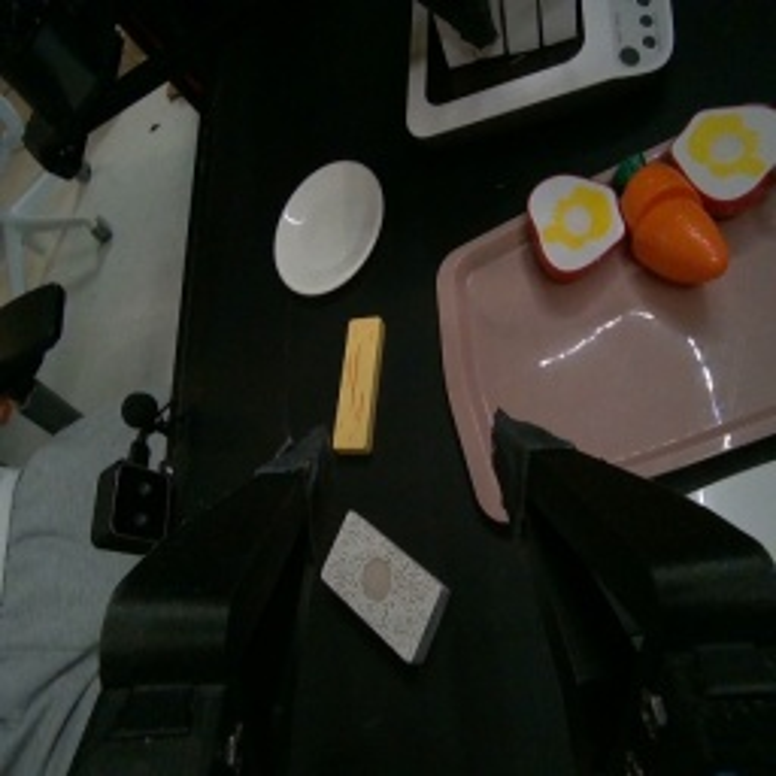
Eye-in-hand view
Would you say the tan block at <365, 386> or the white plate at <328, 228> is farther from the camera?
the white plate
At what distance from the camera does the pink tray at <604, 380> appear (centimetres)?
around 28.8 centimetres
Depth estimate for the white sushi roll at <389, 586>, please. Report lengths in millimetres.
around 281 millimetres
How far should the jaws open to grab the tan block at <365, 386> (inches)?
around 1.1 inches
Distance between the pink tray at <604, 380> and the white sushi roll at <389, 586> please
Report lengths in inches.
around 6.3 inches
